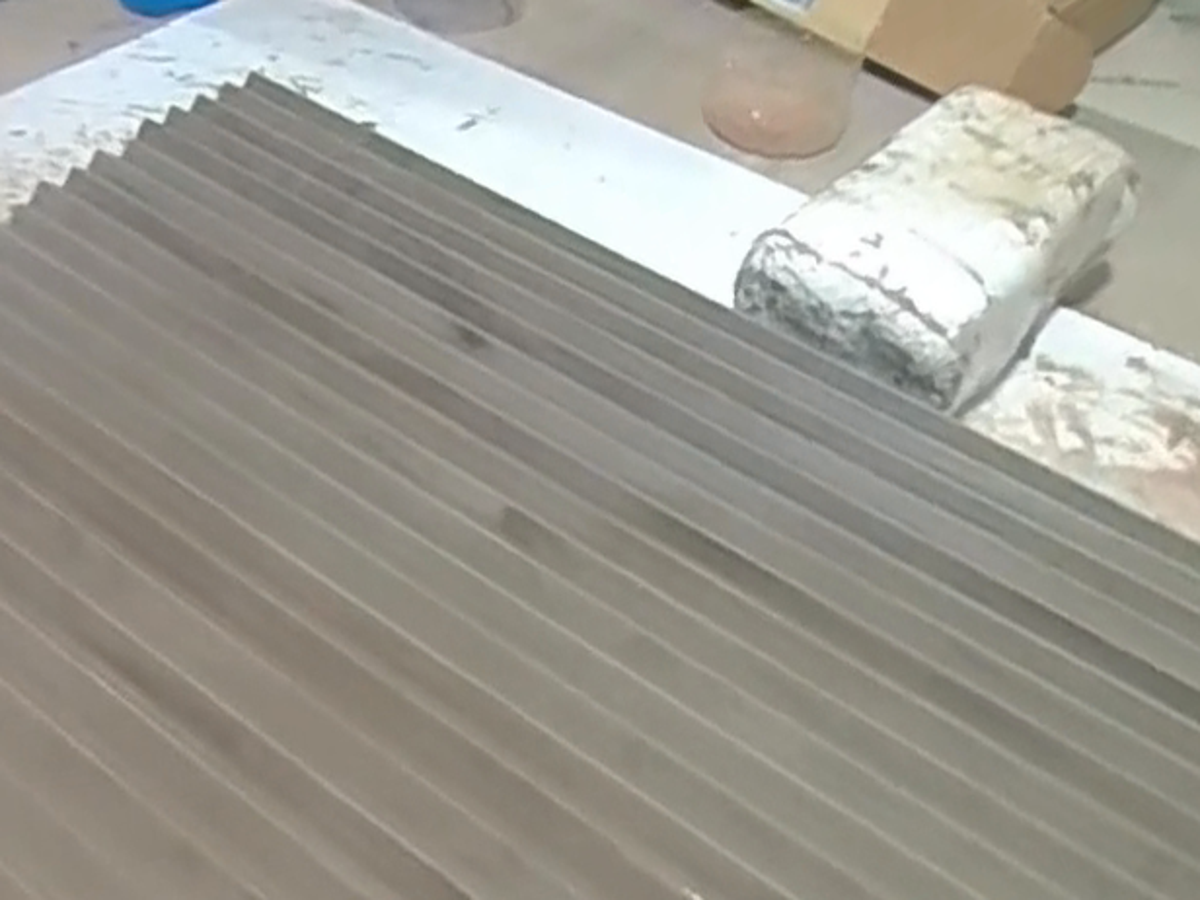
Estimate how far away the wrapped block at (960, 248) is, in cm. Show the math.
Opposite edges: (1042, 110), (835, 355)
Physical size ≈ 17.6 cm
Apparent size = √((1042 − 835)² + (355 − 110)²) = 321 px
Focal length ≈ 1230 px
Depth = focal length × physical size ÷ apparent size = 1230 × 17.6 ÷ 321 = 67.4 cm
